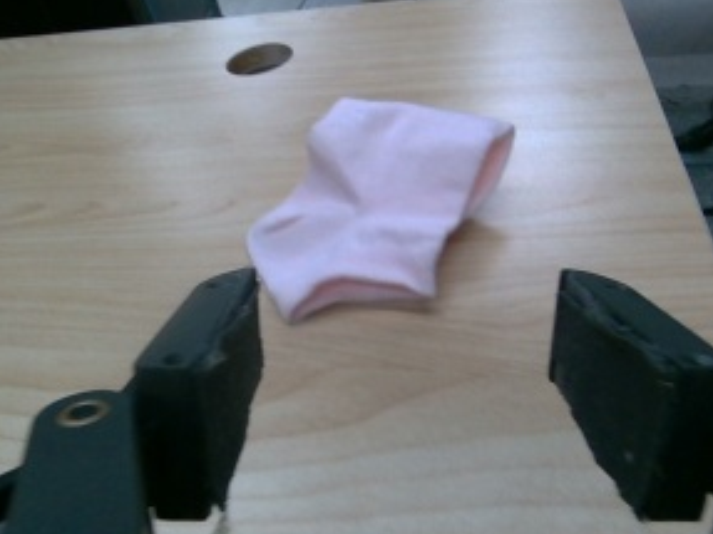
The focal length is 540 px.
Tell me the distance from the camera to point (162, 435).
Around 0.07 meters.
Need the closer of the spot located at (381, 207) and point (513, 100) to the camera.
The spot located at (381, 207).
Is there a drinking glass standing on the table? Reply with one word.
No
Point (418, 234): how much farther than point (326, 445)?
Around 0.03 meters.
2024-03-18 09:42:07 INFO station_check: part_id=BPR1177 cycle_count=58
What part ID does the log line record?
Part ID BPR1177
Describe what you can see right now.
A folded piece of pale pink fabric lies on a light wood-grain table with a round hole near its far edge, between two dark gripper fingers.
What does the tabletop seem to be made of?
It seems to be made of light wood or a wood-look laminate.
